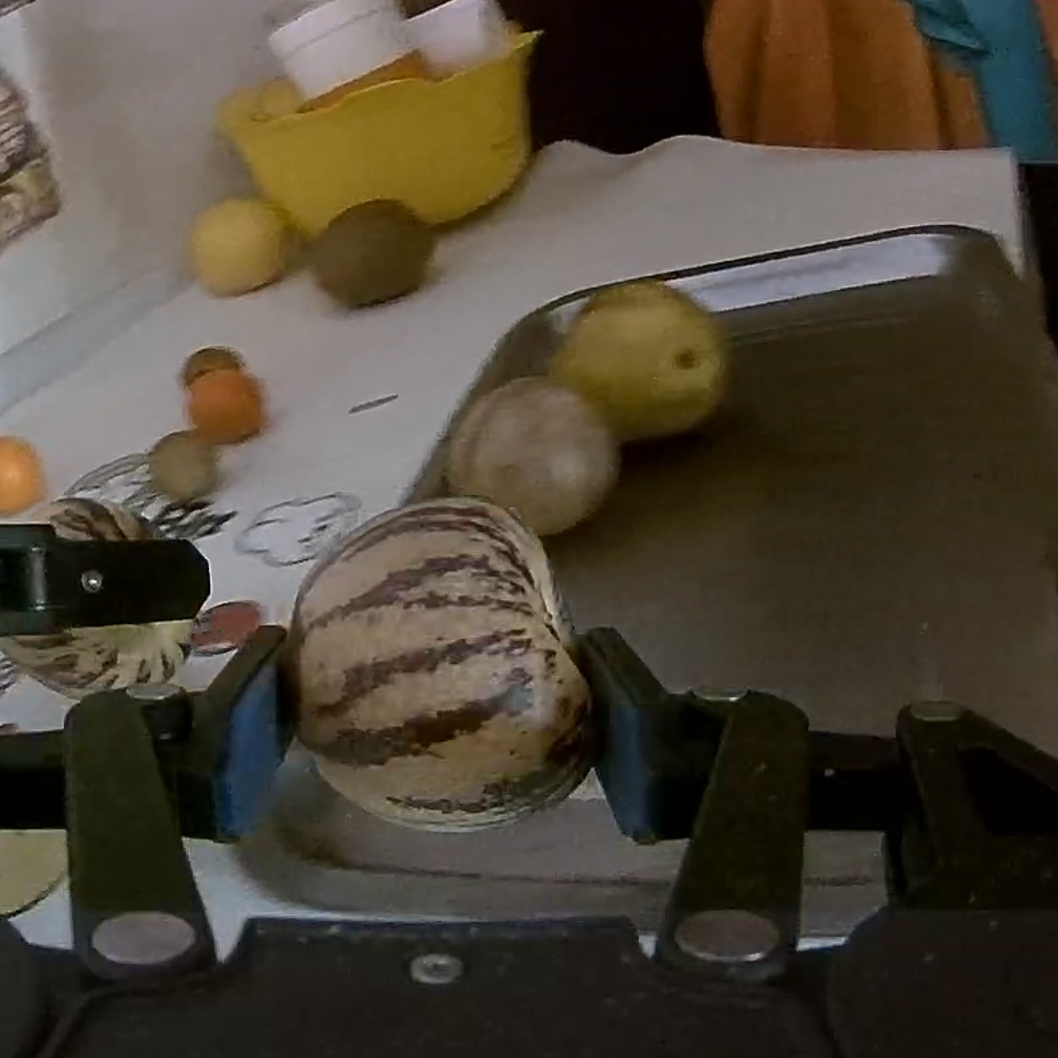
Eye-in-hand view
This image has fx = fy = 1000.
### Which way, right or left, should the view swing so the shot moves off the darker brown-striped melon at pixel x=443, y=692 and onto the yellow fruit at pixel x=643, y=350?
right

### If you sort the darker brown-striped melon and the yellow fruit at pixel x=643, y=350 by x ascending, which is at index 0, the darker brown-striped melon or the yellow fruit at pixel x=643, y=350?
the darker brown-striped melon

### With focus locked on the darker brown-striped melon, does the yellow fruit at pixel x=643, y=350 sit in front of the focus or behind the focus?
behind the focus

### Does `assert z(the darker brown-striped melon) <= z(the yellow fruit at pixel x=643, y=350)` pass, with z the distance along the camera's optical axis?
yes

